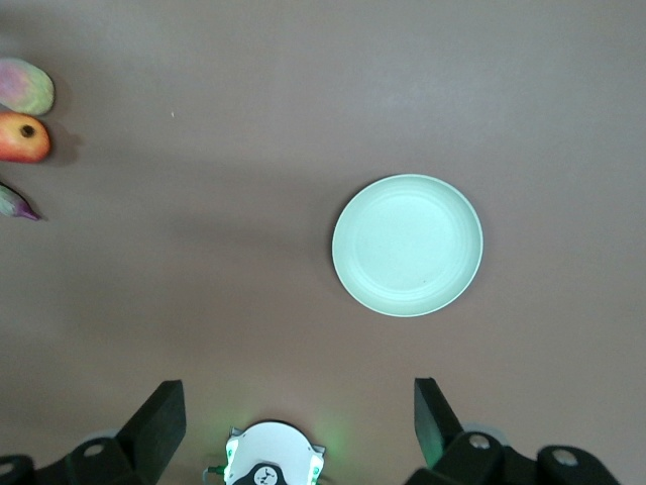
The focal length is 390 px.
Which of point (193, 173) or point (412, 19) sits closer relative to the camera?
point (412, 19)

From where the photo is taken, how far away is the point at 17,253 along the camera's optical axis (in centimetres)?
67.4

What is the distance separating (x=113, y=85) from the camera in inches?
22.87

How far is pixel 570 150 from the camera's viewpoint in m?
0.543

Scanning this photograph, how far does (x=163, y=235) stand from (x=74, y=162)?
18.1 cm

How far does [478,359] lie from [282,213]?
40.2 cm

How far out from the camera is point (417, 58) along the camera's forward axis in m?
0.530

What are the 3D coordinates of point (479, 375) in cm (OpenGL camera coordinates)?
(25.9, -22.0, -65.3)

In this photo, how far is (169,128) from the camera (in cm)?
59.0

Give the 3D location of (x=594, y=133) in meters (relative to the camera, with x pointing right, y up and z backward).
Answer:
(0.371, 0.152, -0.534)

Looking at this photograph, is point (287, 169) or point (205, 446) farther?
point (205, 446)

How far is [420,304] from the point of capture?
61.1cm

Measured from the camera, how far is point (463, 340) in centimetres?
63.8

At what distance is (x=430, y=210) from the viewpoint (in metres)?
0.581

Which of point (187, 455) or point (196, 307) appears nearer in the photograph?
point (196, 307)

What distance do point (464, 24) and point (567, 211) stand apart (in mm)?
301

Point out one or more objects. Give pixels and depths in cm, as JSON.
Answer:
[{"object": "green plate", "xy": [409, 246], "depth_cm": 59.8}]

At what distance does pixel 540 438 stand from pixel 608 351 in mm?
192
